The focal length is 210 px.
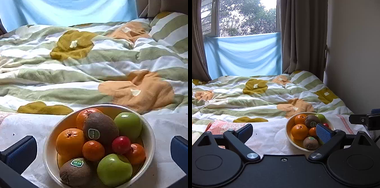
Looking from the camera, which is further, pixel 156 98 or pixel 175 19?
pixel 175 19

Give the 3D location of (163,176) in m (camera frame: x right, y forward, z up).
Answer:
(0.116, 0.321, -0.140)

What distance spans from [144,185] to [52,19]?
153.2 cm

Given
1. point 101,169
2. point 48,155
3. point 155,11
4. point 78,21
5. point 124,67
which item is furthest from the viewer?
point 78,21

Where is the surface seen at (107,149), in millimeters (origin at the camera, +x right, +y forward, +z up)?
(23, 335, -91)

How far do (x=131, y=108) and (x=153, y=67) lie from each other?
0.24m

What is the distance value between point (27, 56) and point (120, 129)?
35.28 inches

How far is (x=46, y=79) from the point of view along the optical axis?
935 mm

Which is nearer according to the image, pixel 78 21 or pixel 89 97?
pixel 89 97

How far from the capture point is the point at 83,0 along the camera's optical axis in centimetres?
147.3

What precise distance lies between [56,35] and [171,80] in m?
0.74

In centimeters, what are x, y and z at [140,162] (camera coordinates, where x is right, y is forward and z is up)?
(7.7, 33.0, -11.4)

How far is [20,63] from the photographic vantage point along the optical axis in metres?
1.07

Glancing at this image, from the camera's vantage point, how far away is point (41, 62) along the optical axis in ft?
3.47

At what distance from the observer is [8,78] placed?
0.98 m

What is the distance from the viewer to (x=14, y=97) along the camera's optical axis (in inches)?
35.51

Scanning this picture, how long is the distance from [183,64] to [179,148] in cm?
77.8

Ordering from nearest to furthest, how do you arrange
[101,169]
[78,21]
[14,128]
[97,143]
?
[101,169], [97,143], [14,128], [78,21]

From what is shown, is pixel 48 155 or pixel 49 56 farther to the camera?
pixel 49 56

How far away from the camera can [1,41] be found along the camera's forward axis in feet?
4.59

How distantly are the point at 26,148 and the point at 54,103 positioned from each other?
0.70m

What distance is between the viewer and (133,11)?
57.39 inches

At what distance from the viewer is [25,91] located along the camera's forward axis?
913 millimetres
